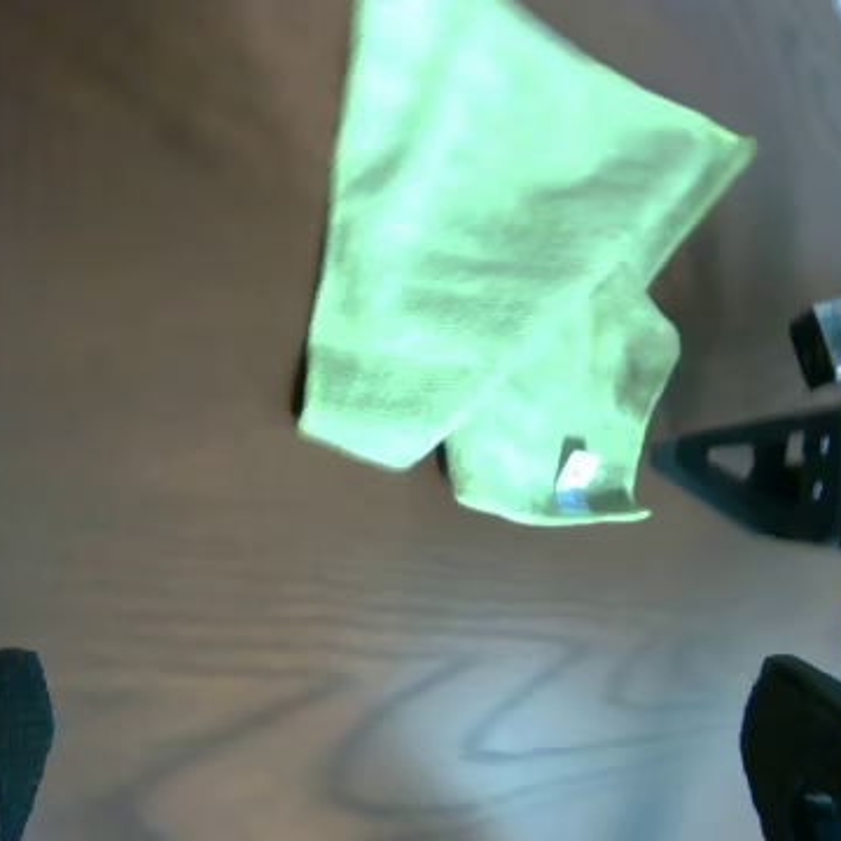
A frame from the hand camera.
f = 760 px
Projected onto the approach axis, the distance from the fingertips to the cloth at (526, 176) comes to 0.309 m.
Looking through the wrist camera, the vertical separation between the gripper's forward line and the cloth at (526, 176) is 0.018 m up.
The sideways correction needed to align the end effector with the cloth at (526, 176) is 0.066 m to the right.
